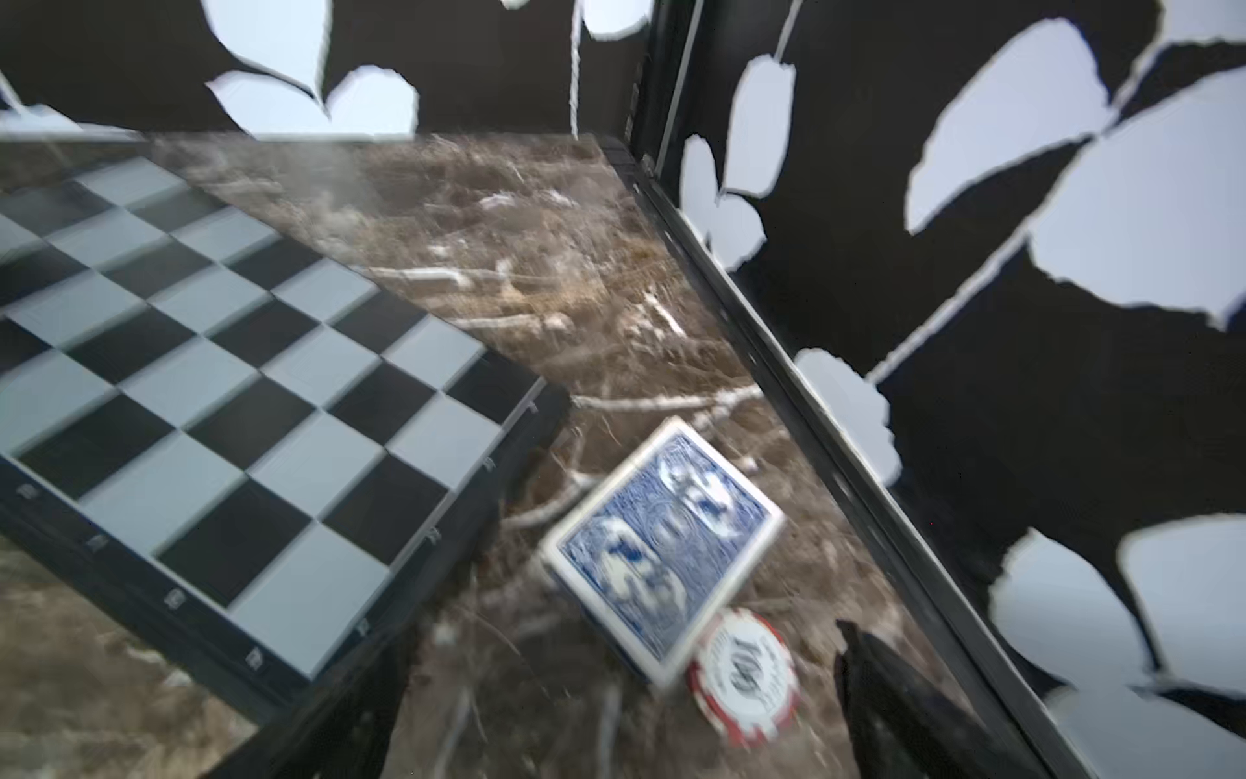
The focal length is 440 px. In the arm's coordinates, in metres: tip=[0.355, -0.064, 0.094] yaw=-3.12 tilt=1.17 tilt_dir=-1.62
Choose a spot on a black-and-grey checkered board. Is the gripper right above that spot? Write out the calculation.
Black-and-grey checkered board: at (244, 407)
Going straight down, the gripper lands at: (580, 708)
Gap right in the picture ≈ -0.141 m
Gap up in the picture ≈ 0.083 m
Picture right, in the arm's axes = (cos(yaw), sin(yaw)) = (cos(-3.12), sin(-3.12)) = (-1.000, -0.022)
Picture up, in the arm's axes = (-sin(yaw), cos(yaw)) = (0.022, -1.000)
Move = gap right * picture right + gap up * picture up = -0.141 * (-1.000, -0.022) + 0.083 * (0.022, -1.000) = (0.143, -0.080) m
Goal = tip + move = (0.355, -0.064) + (0.143, -0.080) = (0.498, -0.144) m
Length of the move = sqrt(0.143^2 + (-0.080)^2) = 0.164 m
Lined up (within 0.02 m)? 0.164 >= 0.02, so no
